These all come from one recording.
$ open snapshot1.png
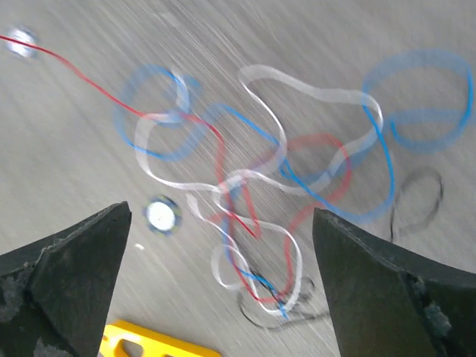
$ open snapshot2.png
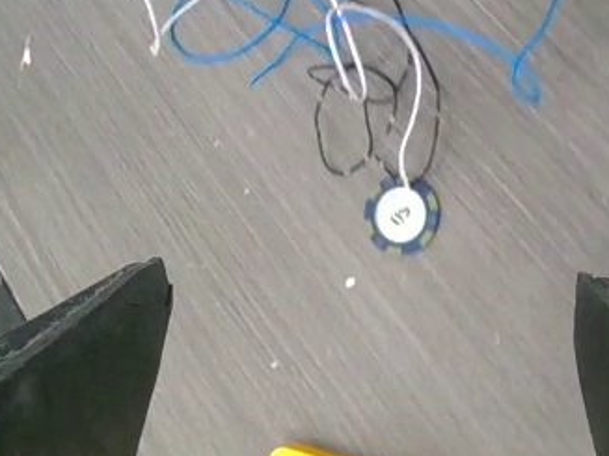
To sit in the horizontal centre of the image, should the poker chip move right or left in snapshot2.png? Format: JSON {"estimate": "left"}
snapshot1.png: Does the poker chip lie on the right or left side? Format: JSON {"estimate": "left"}
